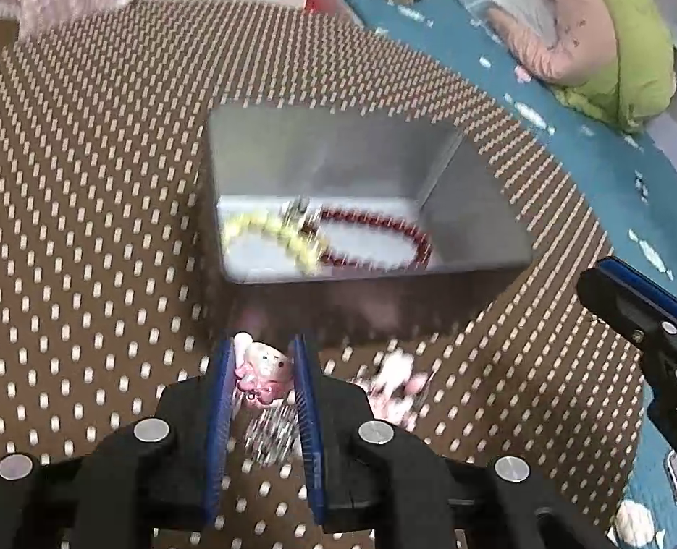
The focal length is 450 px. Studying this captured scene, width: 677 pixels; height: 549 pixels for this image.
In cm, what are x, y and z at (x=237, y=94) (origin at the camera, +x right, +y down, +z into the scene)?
(-7.3, -13.4, 30.7)

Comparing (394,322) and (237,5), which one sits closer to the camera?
(394,322)

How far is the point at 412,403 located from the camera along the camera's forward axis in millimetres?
210

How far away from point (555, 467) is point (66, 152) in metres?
0.343

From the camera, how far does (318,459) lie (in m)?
0.076

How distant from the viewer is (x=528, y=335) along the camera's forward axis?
0.857 feet

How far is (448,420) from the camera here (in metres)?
0.214

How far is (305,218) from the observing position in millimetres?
250

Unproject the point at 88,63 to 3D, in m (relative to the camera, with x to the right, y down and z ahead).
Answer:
(-0.193, -0.166, 0.284)

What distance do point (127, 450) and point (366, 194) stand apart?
0.743ft

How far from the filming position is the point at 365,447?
7.6 centimetres

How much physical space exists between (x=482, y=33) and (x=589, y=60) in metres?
0.415

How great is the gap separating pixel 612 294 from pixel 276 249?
16.7 centimetres

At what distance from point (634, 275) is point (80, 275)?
259 mm

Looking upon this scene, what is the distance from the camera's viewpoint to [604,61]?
112.4 cm

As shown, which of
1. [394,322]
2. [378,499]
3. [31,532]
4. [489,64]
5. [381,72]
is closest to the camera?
[31,532]

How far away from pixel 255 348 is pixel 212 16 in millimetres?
373

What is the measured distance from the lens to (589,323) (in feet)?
0.938

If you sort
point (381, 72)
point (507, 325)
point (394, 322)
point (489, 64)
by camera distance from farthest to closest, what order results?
point (489, 64)
point (381, 72)
point (507, 325)
point (394, 322)

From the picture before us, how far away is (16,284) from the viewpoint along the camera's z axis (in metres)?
0.178

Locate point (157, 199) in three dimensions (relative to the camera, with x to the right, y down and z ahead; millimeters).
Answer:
(-100, -41, 233)

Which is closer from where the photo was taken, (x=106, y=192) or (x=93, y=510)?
(x=93, y=510)

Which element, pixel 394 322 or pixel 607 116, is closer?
pixel 394 322
